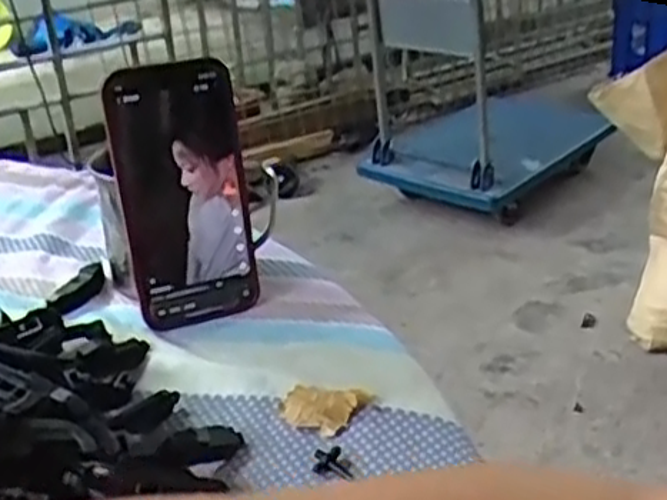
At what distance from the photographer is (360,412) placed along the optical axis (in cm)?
45.5

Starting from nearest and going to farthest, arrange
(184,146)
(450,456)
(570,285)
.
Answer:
(450,456), (184,146), (570,285)

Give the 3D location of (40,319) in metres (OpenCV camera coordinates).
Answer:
(-0.168, 0.040, 0.500)

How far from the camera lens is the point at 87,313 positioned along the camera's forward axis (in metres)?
0.571

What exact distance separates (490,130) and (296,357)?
2.026 metres

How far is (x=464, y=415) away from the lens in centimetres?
172.2

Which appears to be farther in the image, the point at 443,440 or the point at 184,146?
the point at 184,146

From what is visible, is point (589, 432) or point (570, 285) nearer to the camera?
point (589, 432)

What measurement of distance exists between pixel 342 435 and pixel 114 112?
0.229 meters

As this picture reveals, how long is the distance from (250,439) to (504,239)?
207.7 centimetres

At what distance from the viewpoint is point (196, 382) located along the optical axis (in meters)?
0.488

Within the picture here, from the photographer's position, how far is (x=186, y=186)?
0.538 m

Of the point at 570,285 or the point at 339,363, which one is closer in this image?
the point at 339,363

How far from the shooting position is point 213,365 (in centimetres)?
50.3

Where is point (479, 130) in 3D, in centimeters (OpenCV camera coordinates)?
(41.1, -33.7, 245.9)

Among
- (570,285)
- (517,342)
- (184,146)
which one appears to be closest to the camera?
(184,146)

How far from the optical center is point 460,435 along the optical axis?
1.445ft

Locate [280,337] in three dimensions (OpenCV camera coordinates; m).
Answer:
(-0.032, 0.053, 0.530)

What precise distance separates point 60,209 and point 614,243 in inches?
78.77

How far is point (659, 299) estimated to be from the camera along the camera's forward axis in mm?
1857

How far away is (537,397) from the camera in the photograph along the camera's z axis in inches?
69.67

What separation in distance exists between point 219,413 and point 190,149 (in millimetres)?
163
